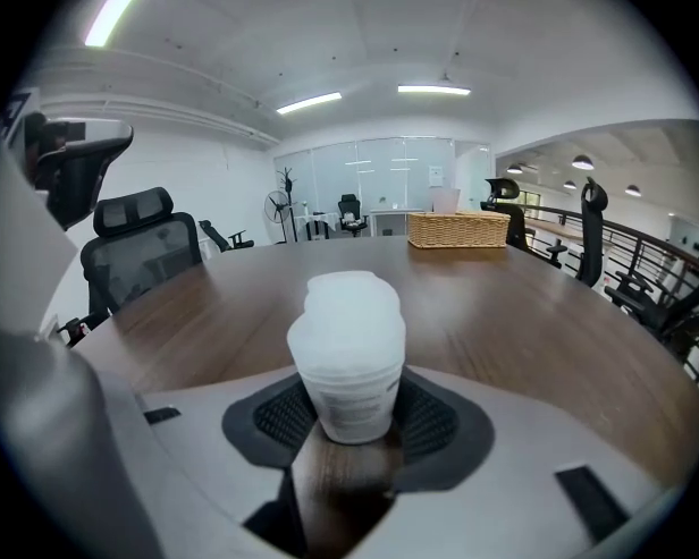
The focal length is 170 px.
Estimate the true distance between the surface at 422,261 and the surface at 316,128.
458.1 cm
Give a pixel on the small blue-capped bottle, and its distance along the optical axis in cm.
not in this picture
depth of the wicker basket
39.0 cm
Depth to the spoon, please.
can't see any spoon
